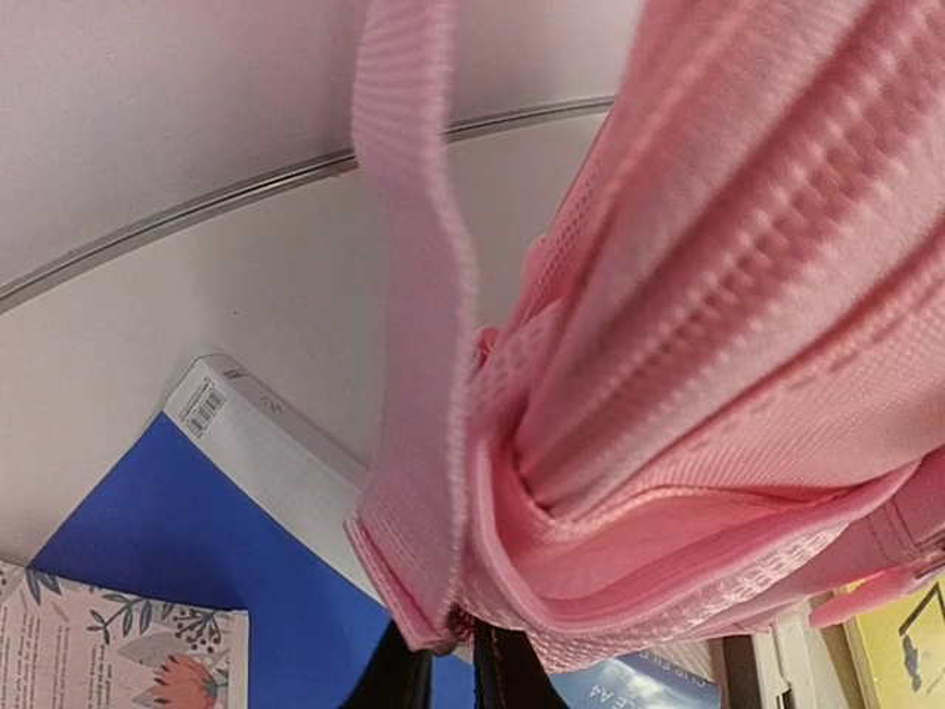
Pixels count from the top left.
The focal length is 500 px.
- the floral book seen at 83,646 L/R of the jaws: left
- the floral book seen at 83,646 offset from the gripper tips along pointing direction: 0.015 m
